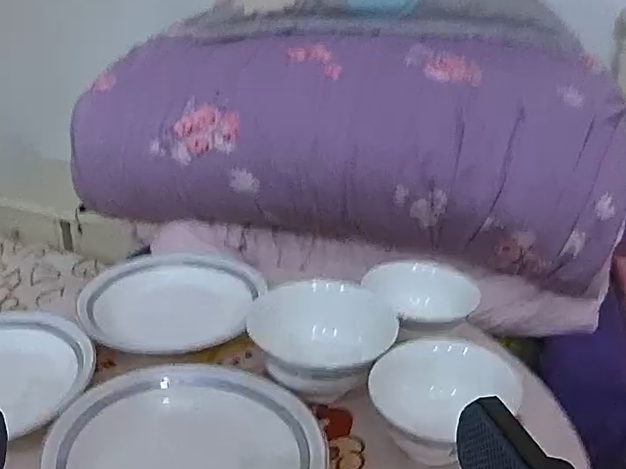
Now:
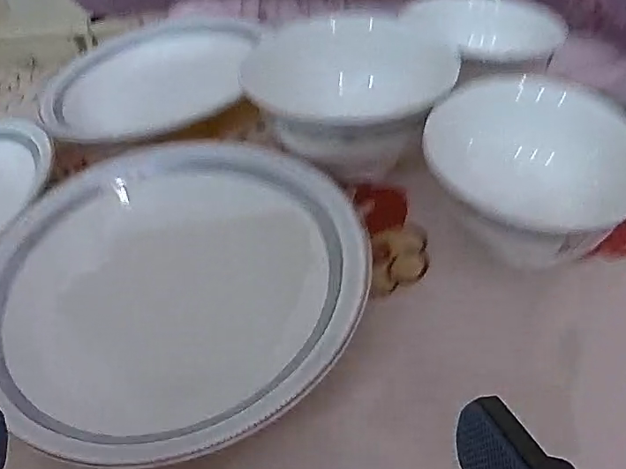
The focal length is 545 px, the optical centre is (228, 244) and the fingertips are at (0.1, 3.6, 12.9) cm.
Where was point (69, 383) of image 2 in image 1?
out of view
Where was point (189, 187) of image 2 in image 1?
[201, 397]
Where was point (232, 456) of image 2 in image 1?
out of view
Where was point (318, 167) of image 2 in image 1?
[292, 393]
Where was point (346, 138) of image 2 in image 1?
[315, 376]
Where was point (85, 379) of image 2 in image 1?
out of view
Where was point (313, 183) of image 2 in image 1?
[291, 404]
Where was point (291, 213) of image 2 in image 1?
[274, 423]
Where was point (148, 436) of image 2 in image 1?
out of view
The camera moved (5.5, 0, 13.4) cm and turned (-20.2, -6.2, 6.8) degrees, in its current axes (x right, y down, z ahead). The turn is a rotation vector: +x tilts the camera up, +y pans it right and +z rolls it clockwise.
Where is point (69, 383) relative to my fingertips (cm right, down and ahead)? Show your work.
Match in image 1: out of view, so can't triangulate
Estimated depth ≈ 23.7 cm
Right of the camera ≈ -7.3 cm
Down from the camera ≈ 6.4 cm
Offset = (right, down, depth) - fingertips = (-7.3, 6.4, 23.7) - (0.1, 3.6, 12.9) = (-7.4, 2.8, 10.8) cm
Between the fingers? no
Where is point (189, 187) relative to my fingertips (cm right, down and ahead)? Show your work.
Match in image 1: (201, 397)
Lens distortion: small
With the camera's turn undone = (201, 397) rotated by (20.2, 6.2, -6.8) degrees = (267, 200)
Disparity in x = 267 - 189 = 78 px
Pixels from centre = 267 - 228 = 39 px
Depth = (focal length × move right - pixels from centre × move ahead) / disparity = (545 × 5.5 - 39 × 13.4) / 78 = (2997.5 - 522.6) / 78 = 2474.9 / 78 = 31.7 cm
Right of the camera = (x - centre x) × depth / focal length = (189 - 228) × 31.7 / 545 = -2.3 cm
Down from the camera = (y - centre y) × depth / focal length = (187 - 244) × 31.7 / 545 = -3.3 cm
Offset = (right, down, depth) - fingertips = (-2.3, -3.3, 31.7) - (0.1, 3.6, 12.9) = (-2.4, -6.9, 18.8) cm
Between the fingers? no
